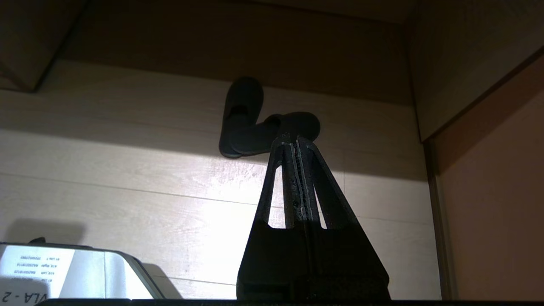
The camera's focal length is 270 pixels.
- I need to know if the spot at pixel (163, 171) is closer than 2 m to the camera.
(a) No (b) Yes
- b
- Which is further off, the spot at pixel (15, 66) or the spot at pixel (496, 254)?
(a) the spot at pixel (496, 254) (b) the spot at pixel (15, 66)
- b
- what depth is the spot at pixel (486, 230) at
(a) 0.59 m (b) 0.87 m
- a
- Estimate depth: the spot at pixel (26, 255).
(a) 0.42 m (b) 0.75 m (c) 0.13 m (d) 0.23 m
- a
- Q: distance between the spot at pixel (496, 254) and the spot at pixel (15, 66)?
(a) 2.16 m (b) 1.27 m
- b
- Tell me if the spot at pixel (58, 198) is nearer to the camera than 2 m.
(a) Yes (b) No
- a
